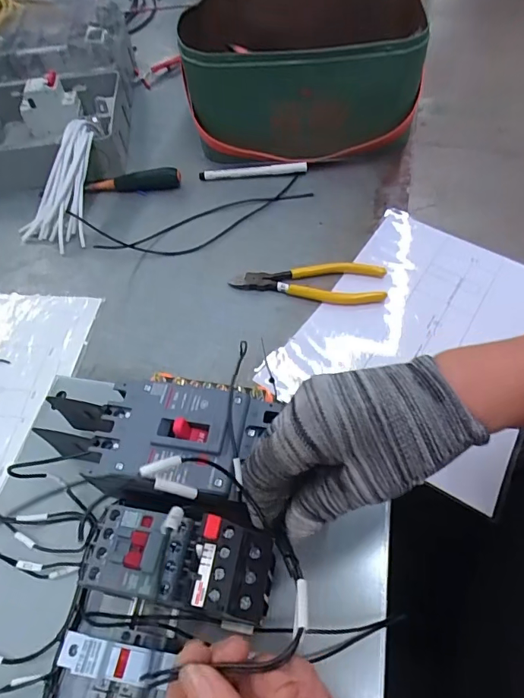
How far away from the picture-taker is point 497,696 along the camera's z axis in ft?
0.95

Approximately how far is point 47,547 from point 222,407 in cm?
16.9

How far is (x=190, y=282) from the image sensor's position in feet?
1.64

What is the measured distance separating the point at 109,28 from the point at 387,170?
1.487ft

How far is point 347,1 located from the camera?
0.60m

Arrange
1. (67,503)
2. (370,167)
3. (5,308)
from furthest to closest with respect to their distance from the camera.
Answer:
(370,167) → (5,308) → (67,503)

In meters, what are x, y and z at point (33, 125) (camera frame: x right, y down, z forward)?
(-0.322, -0.315, 0.642)

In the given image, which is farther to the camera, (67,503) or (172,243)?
(172,243)

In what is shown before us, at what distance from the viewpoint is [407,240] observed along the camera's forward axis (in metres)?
0.53

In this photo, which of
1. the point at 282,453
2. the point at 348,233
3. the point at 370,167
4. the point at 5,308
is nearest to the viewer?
the point at 282,453

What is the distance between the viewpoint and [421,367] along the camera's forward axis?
0.804 ft

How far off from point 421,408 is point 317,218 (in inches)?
14.79

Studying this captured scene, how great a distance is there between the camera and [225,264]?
506 millimetres

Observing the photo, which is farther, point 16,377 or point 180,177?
point 180,177

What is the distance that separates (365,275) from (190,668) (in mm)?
392

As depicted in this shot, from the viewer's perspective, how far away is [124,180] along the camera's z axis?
588 millimetres

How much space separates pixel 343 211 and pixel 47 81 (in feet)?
1.42

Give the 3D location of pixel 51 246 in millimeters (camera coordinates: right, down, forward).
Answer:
(-251, -121, 542)

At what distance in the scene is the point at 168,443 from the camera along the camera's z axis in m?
0.31

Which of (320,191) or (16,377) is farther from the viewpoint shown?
(320,191)

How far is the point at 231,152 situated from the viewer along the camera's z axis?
1.940 feet

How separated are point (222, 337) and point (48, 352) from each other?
175 millimetres

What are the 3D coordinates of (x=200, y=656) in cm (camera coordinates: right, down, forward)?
(-2.9, 14.3, 21.2)
